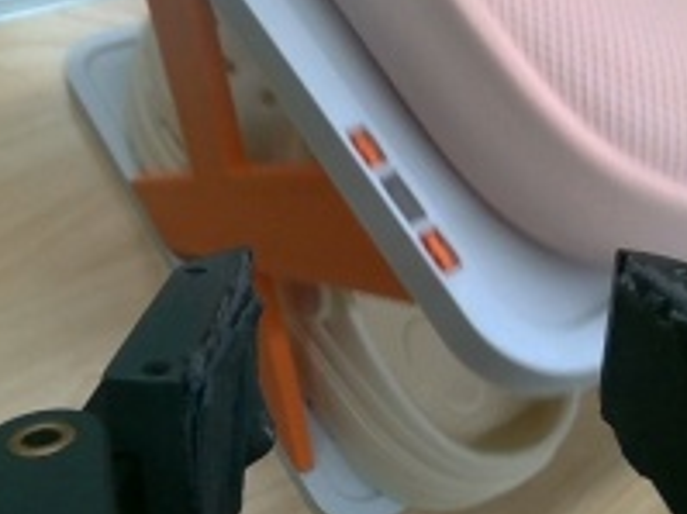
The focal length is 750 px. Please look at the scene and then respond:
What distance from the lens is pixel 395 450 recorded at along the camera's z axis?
251mm

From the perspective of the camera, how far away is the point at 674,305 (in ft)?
0.291

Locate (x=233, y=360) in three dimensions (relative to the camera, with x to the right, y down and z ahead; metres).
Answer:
(-0.013, 0.012, 0.088)

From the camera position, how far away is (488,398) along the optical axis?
27.6 centimetres

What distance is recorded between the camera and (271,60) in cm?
16.6

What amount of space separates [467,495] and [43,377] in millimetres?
166

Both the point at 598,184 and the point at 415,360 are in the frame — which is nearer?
the point at 598,184

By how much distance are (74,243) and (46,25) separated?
0.124m

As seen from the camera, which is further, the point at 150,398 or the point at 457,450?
the point at 457,450

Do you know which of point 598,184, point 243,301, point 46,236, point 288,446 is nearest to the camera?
point 243,301

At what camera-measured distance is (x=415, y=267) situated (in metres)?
0.147

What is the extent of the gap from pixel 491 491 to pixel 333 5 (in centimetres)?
17.2

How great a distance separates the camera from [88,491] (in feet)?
0.209

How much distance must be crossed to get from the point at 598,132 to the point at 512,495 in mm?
205

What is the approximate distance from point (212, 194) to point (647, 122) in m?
0.139

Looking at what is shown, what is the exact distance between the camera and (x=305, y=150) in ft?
0.596

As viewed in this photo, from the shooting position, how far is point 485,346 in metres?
0.139

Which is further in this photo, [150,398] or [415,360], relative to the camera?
[415,360]

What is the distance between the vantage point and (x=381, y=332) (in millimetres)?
280

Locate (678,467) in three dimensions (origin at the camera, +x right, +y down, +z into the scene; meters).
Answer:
(0.039, 0.025, 0.085)

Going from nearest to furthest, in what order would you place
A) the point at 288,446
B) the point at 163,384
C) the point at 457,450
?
the point at 163,384 → the point at 457,450 → the point at 288,446

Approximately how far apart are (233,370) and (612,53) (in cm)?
10.0

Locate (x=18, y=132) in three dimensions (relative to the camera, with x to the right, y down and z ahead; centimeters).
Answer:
(-14.5, -5.5, 34.0)
